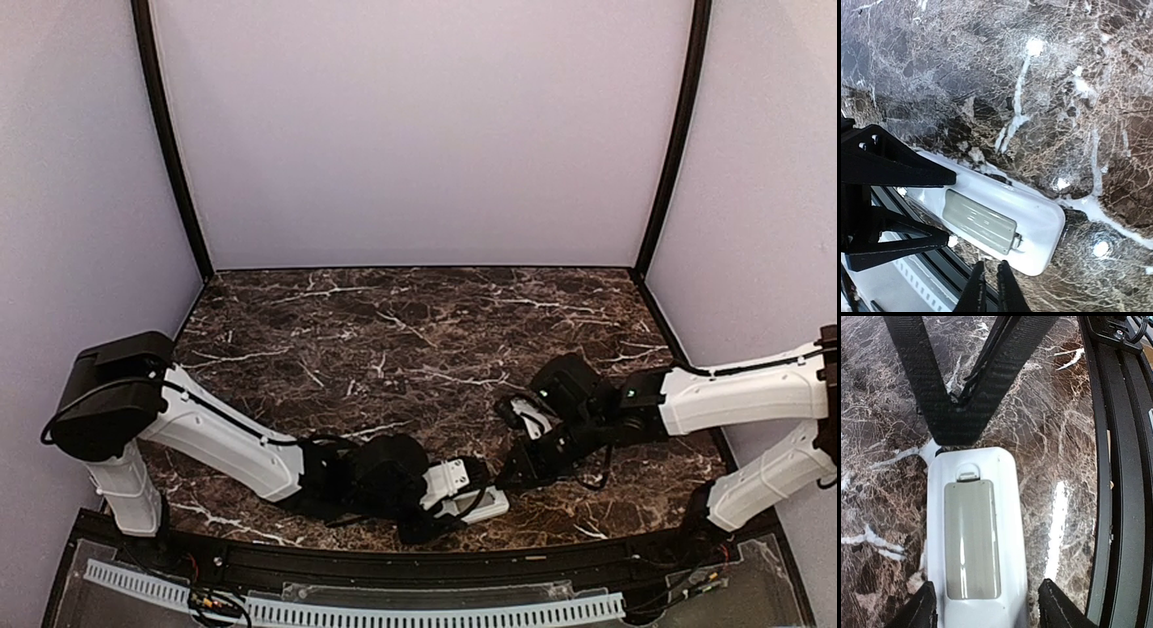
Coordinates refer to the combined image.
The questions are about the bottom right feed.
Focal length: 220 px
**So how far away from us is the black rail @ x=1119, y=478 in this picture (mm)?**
134 mm

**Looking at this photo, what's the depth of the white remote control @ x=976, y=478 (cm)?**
11.0 cm

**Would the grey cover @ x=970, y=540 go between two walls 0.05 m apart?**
Yes

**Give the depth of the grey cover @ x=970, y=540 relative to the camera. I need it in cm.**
9.8 cm

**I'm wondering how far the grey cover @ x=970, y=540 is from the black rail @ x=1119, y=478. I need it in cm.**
11.0 cm

